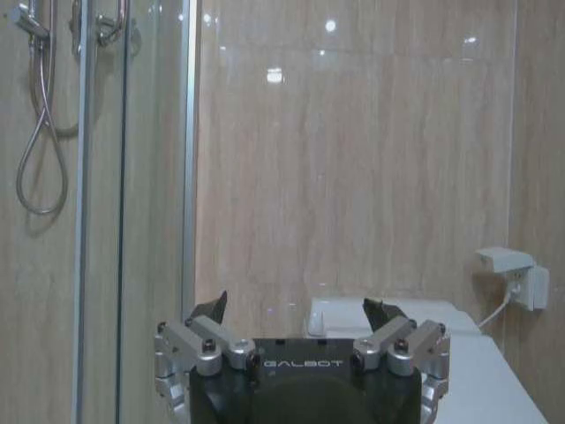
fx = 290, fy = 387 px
Tell me the distance from the viewpoint to point x=153, y=297. Use inches.
around 30.9 inches
What is the distance between the camera and point x=257, y=171? Use inches.
around 36.4 inches
Distance of point x=130, y=163 relative to point x=136, y=178? Use inches.
around 1.6 inches
Depth reading at point x=136, y=178? Use inches.
around 24.6 inches
